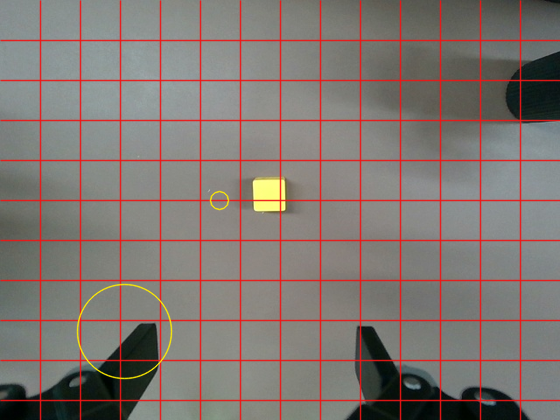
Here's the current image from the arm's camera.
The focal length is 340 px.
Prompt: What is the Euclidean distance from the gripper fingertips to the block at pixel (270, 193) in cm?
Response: Something like 37.0 cm.

